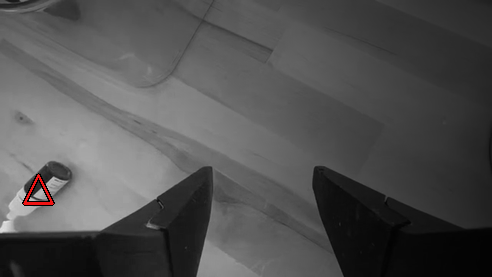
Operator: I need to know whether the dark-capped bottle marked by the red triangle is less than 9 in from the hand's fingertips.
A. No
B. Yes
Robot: B.
